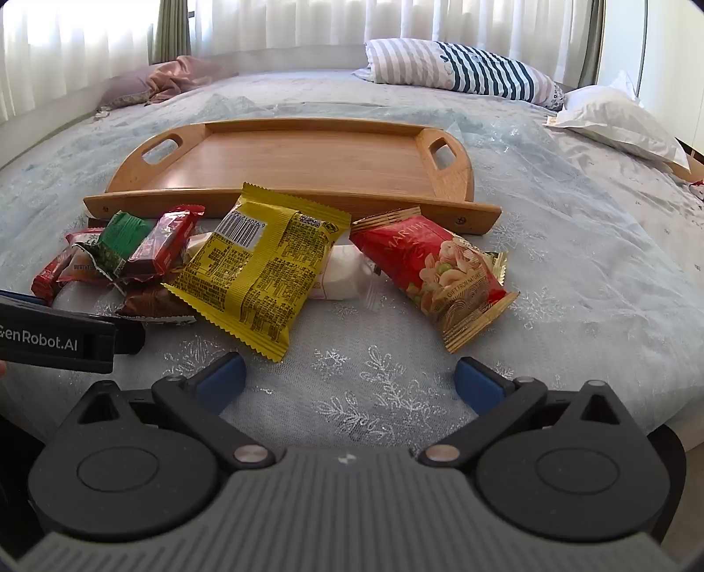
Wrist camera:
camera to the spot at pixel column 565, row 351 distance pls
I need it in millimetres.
around 151 millimetres
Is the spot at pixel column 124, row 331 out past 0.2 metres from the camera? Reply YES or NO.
NO
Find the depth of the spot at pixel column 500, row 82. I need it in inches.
around 42.2 inches
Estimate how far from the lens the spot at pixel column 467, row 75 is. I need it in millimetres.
around 1052 millimetres
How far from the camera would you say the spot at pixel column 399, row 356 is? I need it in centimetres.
around 15.3 centimetres
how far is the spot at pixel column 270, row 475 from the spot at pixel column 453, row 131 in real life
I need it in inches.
around 20.7 inches
